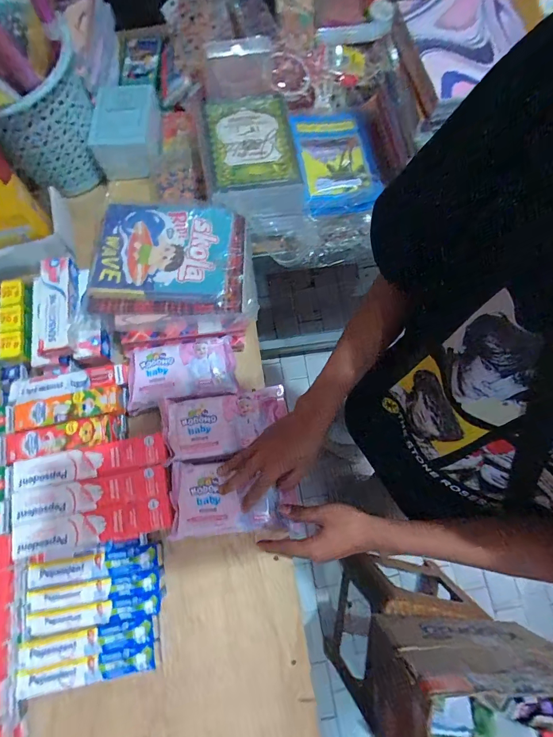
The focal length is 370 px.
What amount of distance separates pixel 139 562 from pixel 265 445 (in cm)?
27.0

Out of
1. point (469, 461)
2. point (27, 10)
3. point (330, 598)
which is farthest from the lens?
point (330, 598)

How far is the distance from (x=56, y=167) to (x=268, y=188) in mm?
408

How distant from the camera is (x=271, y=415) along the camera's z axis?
1.897ft

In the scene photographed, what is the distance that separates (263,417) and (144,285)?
0.903 feet

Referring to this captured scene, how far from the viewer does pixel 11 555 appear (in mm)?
519

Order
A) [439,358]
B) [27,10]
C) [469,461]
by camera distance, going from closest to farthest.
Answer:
1. [439,358]
2. [469,461]
3. [27,10]

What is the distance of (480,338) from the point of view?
308 millimetres

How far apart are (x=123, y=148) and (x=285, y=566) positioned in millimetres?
786

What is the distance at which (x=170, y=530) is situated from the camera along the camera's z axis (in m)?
0.536

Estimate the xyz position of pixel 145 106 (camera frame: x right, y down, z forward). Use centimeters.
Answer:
(-24.9, -49.9, 70.7)

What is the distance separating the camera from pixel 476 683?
22.02 inches

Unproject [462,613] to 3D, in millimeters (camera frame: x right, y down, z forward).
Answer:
(429, 566, 857)

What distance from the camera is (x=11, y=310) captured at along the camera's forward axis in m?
0.626

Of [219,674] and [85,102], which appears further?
[85,102]

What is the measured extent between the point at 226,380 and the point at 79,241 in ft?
1.393

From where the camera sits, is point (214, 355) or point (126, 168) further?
point (126, 168)

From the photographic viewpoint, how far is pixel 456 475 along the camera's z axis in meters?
0.445

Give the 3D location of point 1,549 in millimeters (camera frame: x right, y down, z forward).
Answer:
(-384, 253, 518)

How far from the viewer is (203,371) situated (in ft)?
1.929

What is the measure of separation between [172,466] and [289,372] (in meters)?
0.930

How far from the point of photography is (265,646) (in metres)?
0.547

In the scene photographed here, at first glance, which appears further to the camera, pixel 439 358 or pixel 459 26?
pixel 459 26
